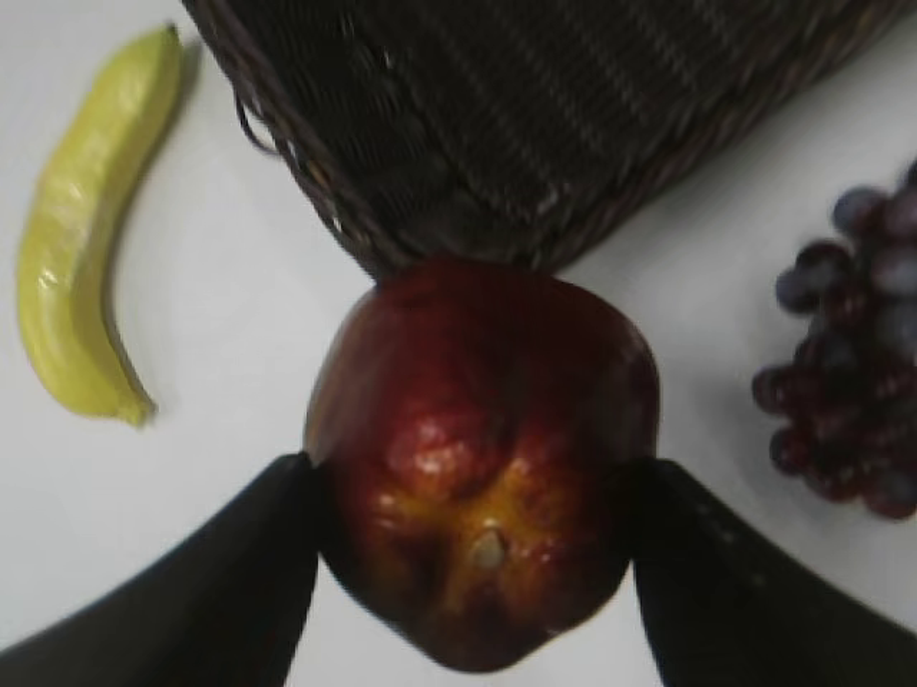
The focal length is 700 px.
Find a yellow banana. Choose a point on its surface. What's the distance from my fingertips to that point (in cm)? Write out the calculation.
Where the fingertips would meet: at (471, 505), depth ≈ 12.0 cm
Yellow banana: at (86, 258), depth ≈ 34.3 cm
Forward = object depth − fingertip depth = 34.3 − 12.0 = 22.3 cm
Right of the fingertips ≈ -18.2 cm
Down from the fingertips ≈ -6.2 cm
Straight-line distance = √(forward² + right² + down²) = √(22.3² + (-18.2)² + (-6.2)²) = 29.4 cm
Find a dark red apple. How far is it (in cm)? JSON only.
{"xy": [480, 451], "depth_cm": 10.5}
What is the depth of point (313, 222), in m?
0.33
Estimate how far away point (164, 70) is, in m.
0.33
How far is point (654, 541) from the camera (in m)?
0.11
